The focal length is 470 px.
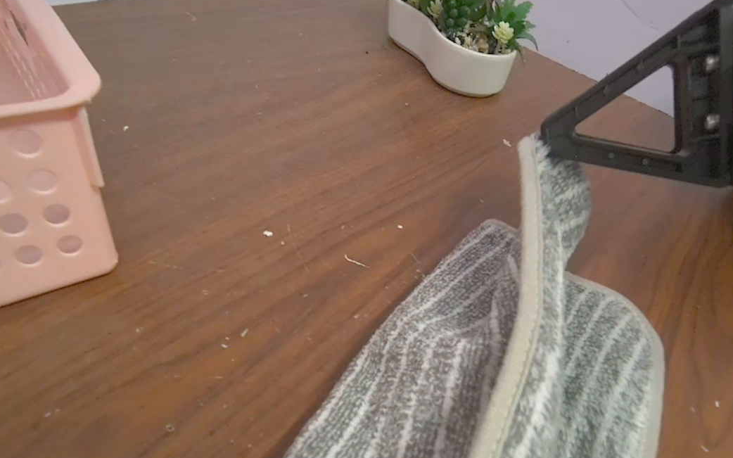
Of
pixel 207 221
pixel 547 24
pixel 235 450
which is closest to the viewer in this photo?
pixel 235 450

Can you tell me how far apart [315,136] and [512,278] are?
0.19m

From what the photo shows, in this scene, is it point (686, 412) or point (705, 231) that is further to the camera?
point (705, 231)

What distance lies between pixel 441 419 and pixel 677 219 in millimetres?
273

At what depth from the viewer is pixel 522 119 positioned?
1.441ft

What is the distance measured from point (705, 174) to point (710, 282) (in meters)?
0.14

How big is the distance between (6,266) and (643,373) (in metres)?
0.29

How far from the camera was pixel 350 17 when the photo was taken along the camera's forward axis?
1.962 feet

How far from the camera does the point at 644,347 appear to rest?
0.23 meters

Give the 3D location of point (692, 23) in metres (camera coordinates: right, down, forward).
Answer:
(0.129, -0.075, 0.185)

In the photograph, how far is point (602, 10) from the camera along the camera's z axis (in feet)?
1.92

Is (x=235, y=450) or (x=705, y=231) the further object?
(x=705, y=231)

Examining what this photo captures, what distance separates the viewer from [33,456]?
0.19 m

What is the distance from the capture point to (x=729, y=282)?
0.29 m

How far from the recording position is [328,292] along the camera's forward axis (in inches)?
10.03

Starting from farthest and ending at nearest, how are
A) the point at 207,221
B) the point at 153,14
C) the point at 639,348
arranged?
the point at 153,14, the point at 207,221, the point at 639,348

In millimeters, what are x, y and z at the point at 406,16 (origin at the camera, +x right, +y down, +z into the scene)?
(43, -192, 495)

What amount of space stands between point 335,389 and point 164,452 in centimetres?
7.1

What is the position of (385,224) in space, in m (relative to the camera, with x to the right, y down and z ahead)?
(0.013, 0.000, 0.301)

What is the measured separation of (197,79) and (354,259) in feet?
0.77

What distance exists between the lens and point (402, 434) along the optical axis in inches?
7.26

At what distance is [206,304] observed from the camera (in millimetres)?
245

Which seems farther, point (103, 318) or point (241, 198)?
point (241, 198)
